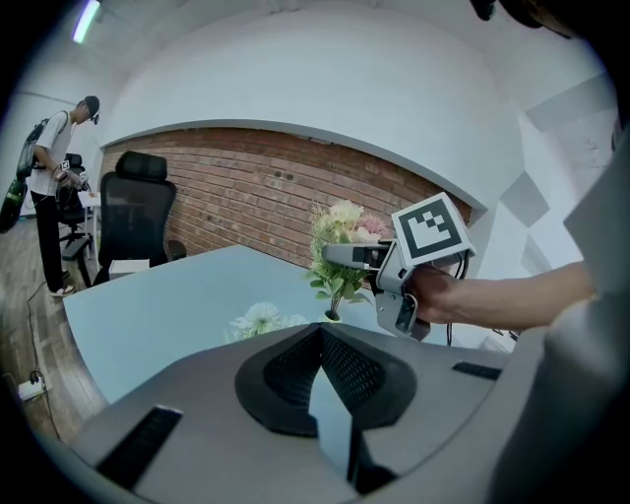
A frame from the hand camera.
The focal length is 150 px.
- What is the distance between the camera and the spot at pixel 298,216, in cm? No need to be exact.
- 77 centimetres
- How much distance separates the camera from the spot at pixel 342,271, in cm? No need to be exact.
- 23 centimetres
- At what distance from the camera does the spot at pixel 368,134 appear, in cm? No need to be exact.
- 54 centimetres
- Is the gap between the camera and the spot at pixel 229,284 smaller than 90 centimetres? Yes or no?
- Yes
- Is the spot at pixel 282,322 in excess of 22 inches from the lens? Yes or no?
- No
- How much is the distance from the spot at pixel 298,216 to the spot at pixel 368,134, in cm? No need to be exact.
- 52 centimetres
